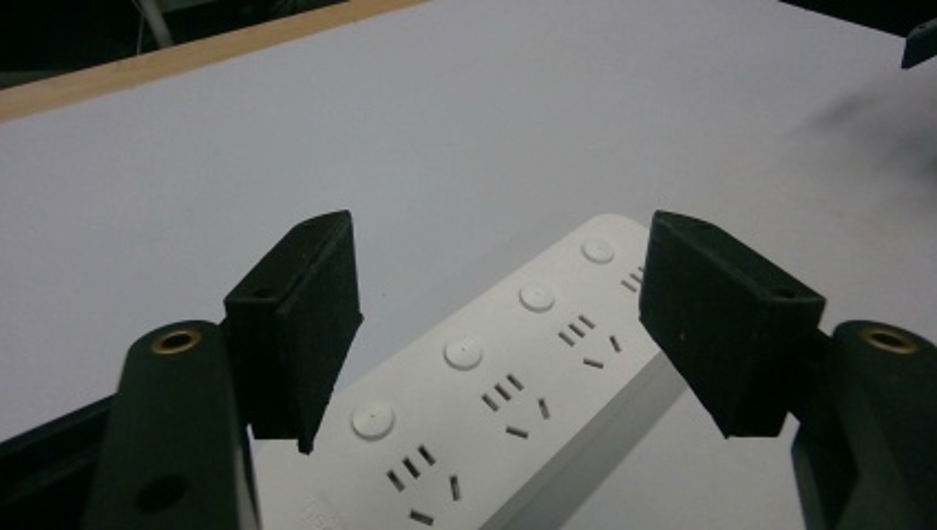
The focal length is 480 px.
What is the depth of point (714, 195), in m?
0.305
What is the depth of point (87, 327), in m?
0.227
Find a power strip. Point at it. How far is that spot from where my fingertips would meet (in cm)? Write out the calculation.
Where the fingertips would meet: at (511, 273), depth ~ 11.2 cm
Power strip: at (456, 427), depth ~ 16.8 cm
Ahead = object depth - fingertip depth = 16.8 - 11.2 = 5.6 cm
Right of the fingertips ~ -1.4 cm
Down from the fingertips ~ 5.5 cm
Total distance = sqrt(ahead**2 + right**2 + down**2) = sqrt(5.6**2 + (-1.4)**2 + 5.5**2) = 8.0 cm
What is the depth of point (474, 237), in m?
0.275
